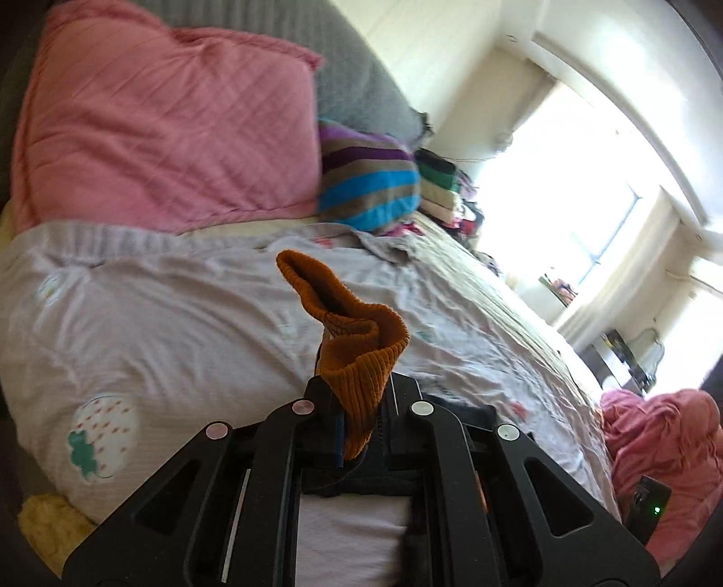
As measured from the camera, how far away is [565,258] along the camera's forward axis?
2.650m

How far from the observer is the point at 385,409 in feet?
0.253

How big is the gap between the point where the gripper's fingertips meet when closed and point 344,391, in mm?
51

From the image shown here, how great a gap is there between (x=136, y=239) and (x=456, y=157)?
2.911m

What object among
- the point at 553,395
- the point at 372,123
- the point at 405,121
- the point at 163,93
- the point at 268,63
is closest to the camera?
the point at 163,93

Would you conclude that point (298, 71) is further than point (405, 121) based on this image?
No

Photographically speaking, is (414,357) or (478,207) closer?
(414,357)

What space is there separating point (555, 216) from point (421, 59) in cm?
208.1

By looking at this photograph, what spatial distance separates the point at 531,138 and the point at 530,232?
3.316ft

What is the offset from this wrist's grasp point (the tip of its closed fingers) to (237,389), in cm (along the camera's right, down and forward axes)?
(-11.3, 5.7, 9.5)

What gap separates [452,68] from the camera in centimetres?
170.5

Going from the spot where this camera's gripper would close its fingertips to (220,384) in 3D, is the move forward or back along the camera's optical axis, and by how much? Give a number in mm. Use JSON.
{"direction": "forward", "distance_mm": 87}

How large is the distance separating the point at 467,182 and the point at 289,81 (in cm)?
219.9

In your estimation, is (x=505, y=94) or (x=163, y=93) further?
(x=505, y=94)

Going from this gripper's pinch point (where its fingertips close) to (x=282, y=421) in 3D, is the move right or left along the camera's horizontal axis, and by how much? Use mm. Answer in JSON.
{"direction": "left", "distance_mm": 21}

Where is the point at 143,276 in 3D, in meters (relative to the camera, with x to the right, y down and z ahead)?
(-0.237, -0.013, 0.236)

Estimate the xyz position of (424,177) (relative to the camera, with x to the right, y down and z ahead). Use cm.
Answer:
(44.7, -78.8, 183.2)

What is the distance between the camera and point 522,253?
8.553 feet

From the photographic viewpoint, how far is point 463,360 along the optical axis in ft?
1.725

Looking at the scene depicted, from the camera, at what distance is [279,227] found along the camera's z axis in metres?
0.539

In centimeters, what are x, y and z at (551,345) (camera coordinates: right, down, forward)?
(103.8, 31.0, 123.9)

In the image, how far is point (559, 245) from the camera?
2.620 metres

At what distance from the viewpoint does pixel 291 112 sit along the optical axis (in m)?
0.495

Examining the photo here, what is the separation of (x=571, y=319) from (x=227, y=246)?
323.5 cm

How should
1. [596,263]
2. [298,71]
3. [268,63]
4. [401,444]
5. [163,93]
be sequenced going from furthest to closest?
[596,263] > [298,71] > [268,63] > [163,93] > [401,444]

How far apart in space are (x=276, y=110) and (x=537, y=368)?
100.7 cm

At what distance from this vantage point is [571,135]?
6.438ft
